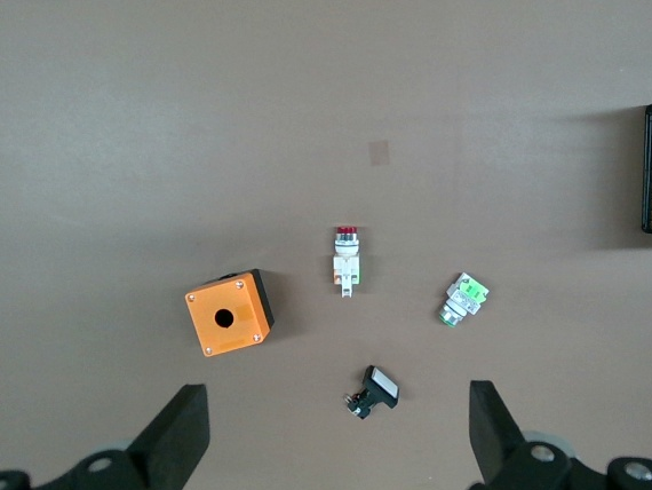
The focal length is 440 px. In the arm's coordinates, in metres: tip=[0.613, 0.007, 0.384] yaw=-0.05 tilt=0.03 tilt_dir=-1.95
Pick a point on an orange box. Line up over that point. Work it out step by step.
Orange box: at (230, 310)
Going straight down, the gripper lands at: (364, 239)
Error right in the picture ≈ -0.151 m
Error up in the picture ≈ -0.071 m
Picture right, in the arm's axes = (cos(yaw), sin(yaw)) = (cos(-0.05), sin(-0.05)) = (0.999, -0.050)
Picture up, in the arm's axes = (-sin(yaw), cos(yaw)) = (0.050, 0.999)
Move = error right × picture right + error up × picture up = -0.151 × (0.999, -0.050) + (-0.071) × (0.050, 0.999) = (-0.154, -0.063) m
Target = tip + move = (0.613, 0.007) + (-0.154, -0.063) = (0.459, -0.056) m
Length of the move = √((-0.154)² + (-0.063)²) = 0.166 m
Already lined up (within 0.02 m)? 0.166 ≥ 0.02, so no
